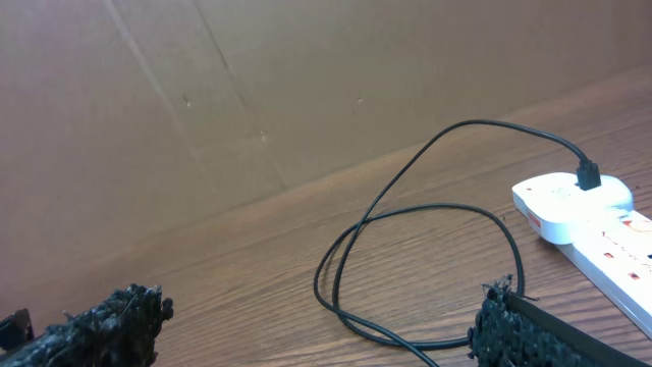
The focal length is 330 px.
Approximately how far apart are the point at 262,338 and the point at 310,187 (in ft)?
1.062

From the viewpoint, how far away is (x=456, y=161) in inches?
19.64

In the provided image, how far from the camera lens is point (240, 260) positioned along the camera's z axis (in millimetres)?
497

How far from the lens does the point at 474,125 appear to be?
578mm

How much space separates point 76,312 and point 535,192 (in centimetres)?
70.8

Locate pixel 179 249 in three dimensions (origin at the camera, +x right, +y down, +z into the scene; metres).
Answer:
(-0.267, 0.126, 0.615)

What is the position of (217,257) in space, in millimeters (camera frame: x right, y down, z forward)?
(-171, 122, 535)

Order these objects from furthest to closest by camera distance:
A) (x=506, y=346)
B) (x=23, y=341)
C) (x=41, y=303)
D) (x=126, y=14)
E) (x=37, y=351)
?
1. (x=41, y=303)
2. (x=126, y=14)
3. (x=23, y=341)
4. (x=506, y=346)
5. (x=37, y=351)

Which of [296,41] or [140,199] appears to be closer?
[296,41]

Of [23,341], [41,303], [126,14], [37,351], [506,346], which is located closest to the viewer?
[37,351]

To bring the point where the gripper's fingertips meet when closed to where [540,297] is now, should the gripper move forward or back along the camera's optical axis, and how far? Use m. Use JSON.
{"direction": "forward", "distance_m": 0.170}

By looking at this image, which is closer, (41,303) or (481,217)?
(481,217)

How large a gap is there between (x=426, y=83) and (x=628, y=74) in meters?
0.311

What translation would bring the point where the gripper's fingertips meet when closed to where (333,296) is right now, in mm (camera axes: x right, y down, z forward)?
(12, 87, 259)

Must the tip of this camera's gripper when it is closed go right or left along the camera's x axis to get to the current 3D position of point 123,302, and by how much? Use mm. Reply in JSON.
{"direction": "left", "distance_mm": 47}

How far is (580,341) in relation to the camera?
0.208 feet

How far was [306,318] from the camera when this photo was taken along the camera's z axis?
34.6cm

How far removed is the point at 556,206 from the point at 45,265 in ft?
3.350

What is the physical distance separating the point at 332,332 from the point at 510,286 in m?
0.165

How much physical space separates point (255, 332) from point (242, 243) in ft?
0.667

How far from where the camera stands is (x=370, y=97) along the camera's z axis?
58.0 centimetres

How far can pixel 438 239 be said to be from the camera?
1.215ft

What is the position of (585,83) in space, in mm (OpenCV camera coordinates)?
(441, -166, 551)

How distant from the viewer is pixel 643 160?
350 millimetres

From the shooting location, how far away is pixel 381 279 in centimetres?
35.1

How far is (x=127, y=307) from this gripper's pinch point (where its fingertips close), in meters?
0.049
